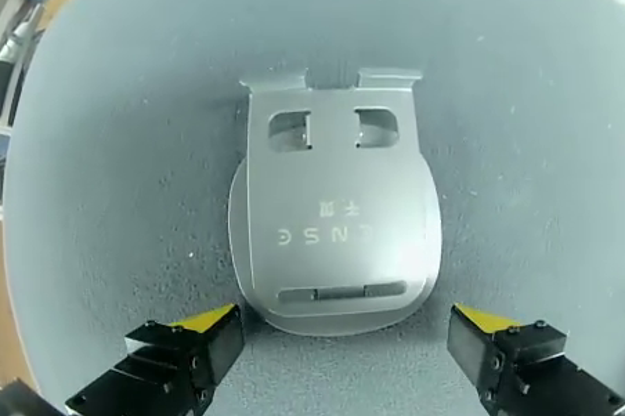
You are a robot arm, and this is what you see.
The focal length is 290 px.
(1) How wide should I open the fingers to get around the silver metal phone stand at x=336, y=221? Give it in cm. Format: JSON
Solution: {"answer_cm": 8.5}
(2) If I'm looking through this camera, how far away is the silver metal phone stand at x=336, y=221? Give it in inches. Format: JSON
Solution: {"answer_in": 3.7}
